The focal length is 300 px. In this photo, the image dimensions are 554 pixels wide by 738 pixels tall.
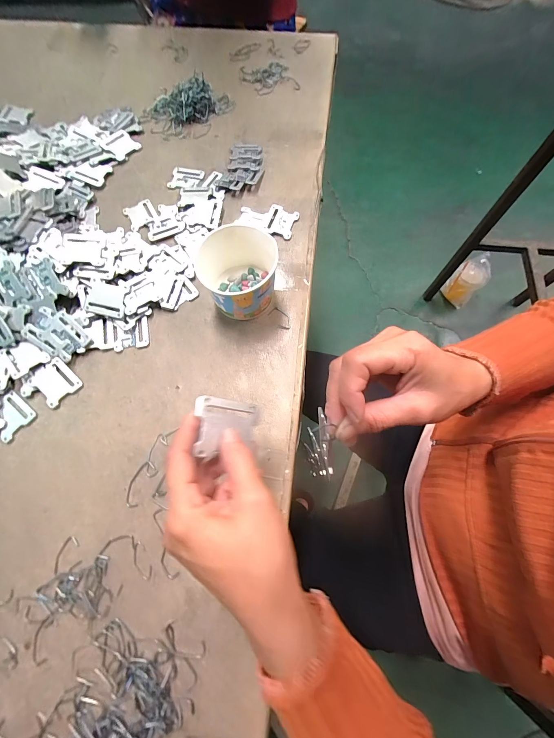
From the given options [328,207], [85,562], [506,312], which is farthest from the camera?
[328,207]

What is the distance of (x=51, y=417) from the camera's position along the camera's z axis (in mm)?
354

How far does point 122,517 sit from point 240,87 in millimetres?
706

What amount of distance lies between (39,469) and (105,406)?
0.094m

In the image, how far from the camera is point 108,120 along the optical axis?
0.506 m

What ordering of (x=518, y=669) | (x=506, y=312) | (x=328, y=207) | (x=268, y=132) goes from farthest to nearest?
(x=328, y=207)
(x=506, y=312)
(x=268, y=132)
(x=518, y=669)

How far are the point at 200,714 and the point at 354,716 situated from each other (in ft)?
0.652

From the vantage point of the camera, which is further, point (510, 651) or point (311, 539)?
point (311, 539)

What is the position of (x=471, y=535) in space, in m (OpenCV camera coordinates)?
(0.178, 0.153, 0.274)

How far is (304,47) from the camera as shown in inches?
22.68

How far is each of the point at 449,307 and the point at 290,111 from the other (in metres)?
1.127

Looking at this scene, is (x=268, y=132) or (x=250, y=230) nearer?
(x=250, y=230)

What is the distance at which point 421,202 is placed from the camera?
59.59 inches

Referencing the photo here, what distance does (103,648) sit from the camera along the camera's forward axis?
11.03 inches

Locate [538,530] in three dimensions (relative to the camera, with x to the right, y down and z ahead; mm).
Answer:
(175, 108, 200)

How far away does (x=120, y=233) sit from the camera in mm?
409

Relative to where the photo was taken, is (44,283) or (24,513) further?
(44,283)

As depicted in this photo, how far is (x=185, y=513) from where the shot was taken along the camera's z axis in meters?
0.168

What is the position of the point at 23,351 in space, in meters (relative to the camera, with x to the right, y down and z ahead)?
(-0.311, -0.022, 0.368)

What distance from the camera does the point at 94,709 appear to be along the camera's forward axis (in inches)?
10.44

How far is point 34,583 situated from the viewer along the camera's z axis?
300mm

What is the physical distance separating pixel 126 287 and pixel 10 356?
6.39 inches

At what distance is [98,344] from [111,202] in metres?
0.244
